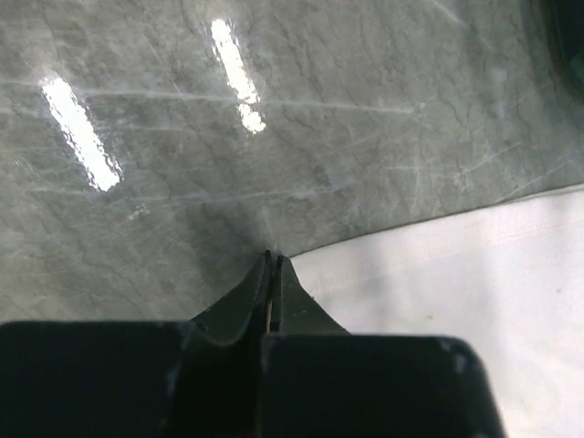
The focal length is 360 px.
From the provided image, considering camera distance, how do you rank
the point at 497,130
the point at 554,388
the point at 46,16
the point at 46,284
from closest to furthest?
the point at 46,16 → the point at 46,284 → the point at 497,130 → the point at 554,388

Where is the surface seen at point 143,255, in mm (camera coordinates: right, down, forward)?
(-58, 13, 140)

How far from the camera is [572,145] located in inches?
6.95

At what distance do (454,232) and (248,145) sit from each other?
107 millimetres

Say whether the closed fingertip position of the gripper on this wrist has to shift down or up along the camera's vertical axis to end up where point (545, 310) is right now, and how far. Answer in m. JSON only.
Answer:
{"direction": "down", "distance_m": 0.034}

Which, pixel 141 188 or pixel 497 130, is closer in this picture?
pixel 141 188

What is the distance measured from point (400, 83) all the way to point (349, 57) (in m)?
0.03

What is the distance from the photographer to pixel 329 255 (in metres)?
0.16

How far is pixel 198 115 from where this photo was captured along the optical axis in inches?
5.13

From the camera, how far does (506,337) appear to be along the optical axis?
20.1cm

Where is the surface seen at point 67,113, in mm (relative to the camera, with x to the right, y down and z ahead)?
(-76, -37, 120)

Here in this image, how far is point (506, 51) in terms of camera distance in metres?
0.15

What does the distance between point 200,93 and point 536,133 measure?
0.511 feet

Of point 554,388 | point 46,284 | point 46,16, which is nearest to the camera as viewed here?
point 46,16

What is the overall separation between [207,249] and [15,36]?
0.09m

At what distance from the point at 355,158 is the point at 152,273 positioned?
95 mm

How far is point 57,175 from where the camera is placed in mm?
125

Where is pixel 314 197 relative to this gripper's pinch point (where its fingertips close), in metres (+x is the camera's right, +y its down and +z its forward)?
(0.016, -0.028, 0.001)

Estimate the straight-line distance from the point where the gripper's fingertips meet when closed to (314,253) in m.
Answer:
0.02

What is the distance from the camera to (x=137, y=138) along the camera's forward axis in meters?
0.13

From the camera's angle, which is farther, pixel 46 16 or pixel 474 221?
pixel 474 221

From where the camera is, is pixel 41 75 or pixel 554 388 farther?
pixel 554 388

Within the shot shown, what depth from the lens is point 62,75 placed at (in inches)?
4.59

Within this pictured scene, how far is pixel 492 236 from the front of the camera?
178 millimetres

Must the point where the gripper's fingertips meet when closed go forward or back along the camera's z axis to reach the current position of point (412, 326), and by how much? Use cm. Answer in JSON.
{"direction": "forward", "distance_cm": 3.1}

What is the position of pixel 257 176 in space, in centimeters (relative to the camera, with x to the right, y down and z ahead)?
(-1.3, -1.8, 14.2)

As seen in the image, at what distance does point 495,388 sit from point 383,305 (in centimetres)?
10.3
